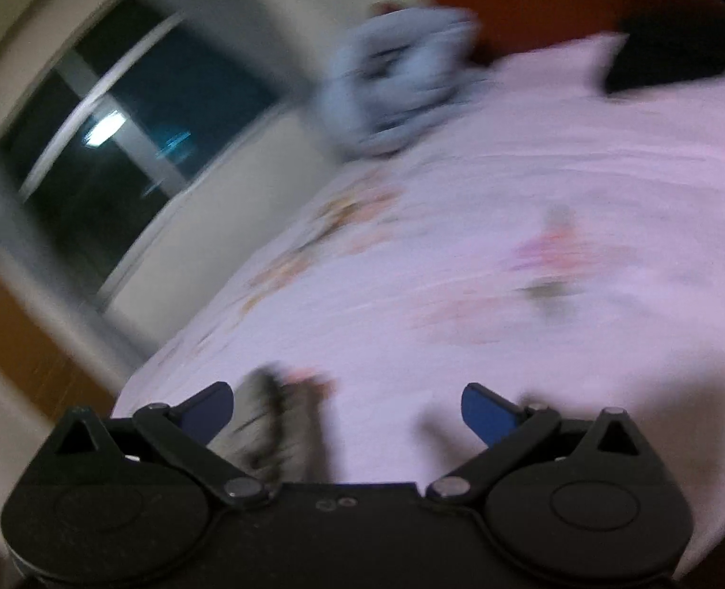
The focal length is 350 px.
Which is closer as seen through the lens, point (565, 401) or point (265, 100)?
point (565, 401)

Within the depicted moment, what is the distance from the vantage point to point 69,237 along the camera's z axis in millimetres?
1553

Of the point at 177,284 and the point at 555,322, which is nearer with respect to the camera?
the point at 555,322

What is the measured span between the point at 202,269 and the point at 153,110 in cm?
96.4

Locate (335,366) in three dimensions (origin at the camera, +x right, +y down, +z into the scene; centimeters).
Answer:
(-2.6, 7.0, 34.0)

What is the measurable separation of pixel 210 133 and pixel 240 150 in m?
0.212

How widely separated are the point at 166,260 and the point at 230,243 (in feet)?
1.260

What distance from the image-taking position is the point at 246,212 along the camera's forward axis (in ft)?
5.731

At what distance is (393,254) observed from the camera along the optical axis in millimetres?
437

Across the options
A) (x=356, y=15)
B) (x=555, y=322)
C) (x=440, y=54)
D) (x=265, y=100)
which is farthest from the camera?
(x=265, y=100)

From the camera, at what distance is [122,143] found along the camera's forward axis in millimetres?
1497

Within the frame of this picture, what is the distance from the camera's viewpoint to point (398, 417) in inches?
9.27

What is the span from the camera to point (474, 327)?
0.250 metres

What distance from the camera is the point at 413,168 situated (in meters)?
0.674

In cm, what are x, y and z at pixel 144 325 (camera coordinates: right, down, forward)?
(-126.8, 16.8, 177.5)

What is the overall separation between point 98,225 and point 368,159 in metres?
1.620

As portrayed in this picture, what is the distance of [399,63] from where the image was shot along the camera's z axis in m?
0.790
